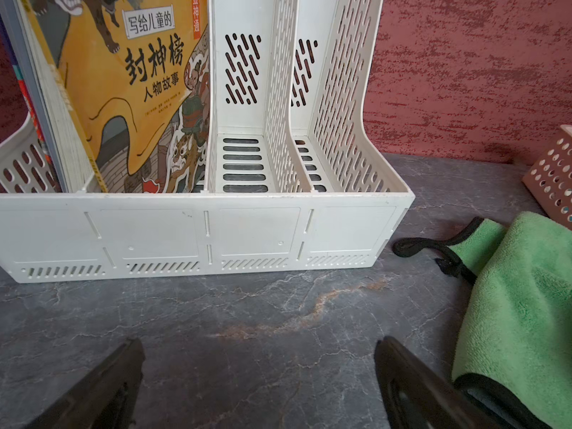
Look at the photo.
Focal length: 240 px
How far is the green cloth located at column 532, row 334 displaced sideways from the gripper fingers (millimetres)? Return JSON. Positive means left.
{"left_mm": -231}
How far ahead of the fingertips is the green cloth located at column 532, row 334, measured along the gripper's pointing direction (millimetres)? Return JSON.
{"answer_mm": 75}
